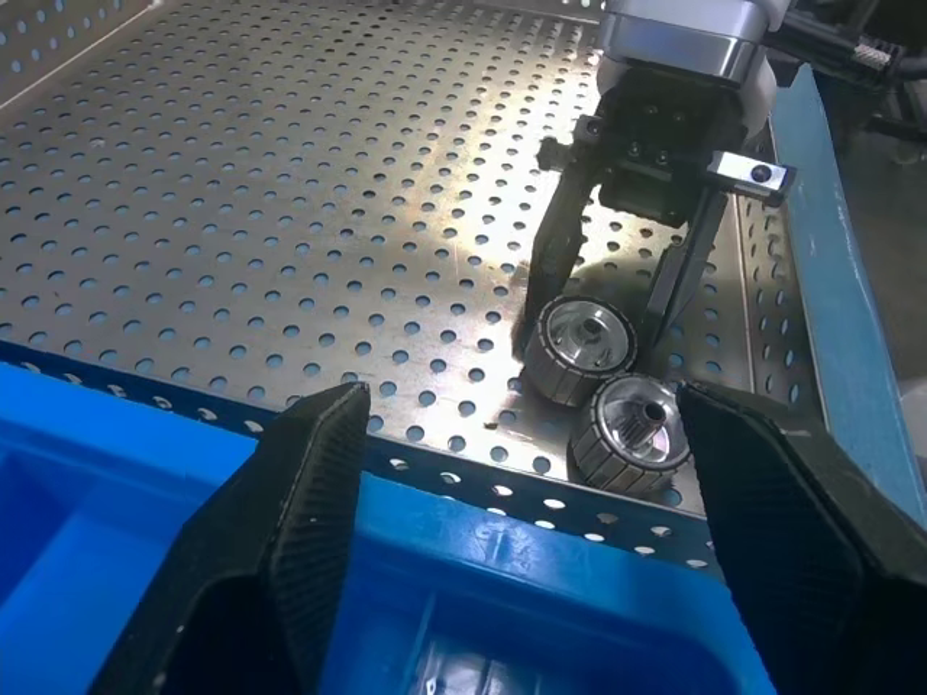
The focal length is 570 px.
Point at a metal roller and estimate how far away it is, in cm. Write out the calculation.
Position in the image: (629, 445)
Edge pixels: (591, 399), (669, 477)
Size in pixels = sqrt((669 - 591)^2 + (477 - 399)^2) = 110 px
True size: about 3.3 cm
Distance = focal length * true size / size in pixels = 570 * 3.3 / 110 = 17.1 cm
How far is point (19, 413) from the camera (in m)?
0.123
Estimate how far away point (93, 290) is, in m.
0.230
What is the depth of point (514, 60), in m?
0.379
